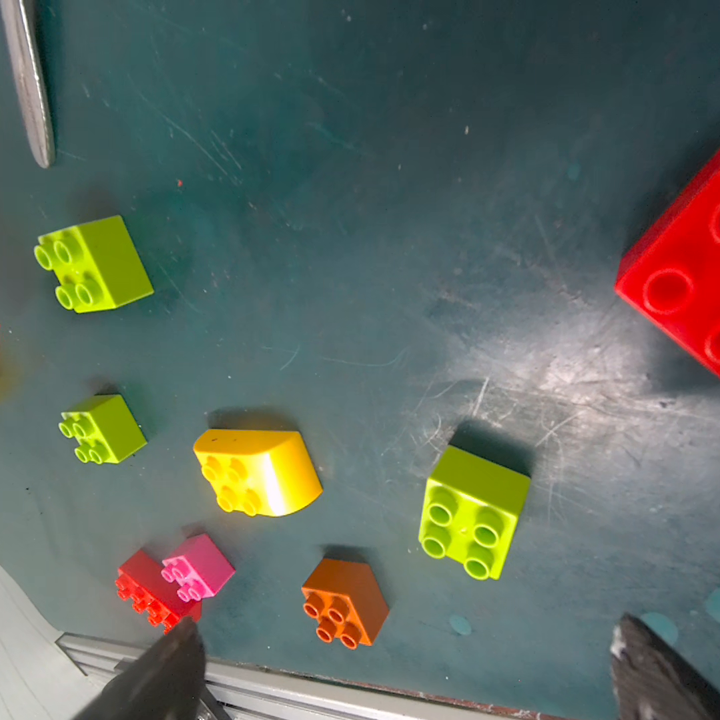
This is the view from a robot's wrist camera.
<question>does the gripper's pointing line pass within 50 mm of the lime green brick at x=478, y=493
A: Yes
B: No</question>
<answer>A</answer>
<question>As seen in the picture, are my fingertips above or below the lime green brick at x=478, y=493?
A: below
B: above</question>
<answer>A</answer>
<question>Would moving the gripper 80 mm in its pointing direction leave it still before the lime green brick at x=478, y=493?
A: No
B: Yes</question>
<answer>A</answer>
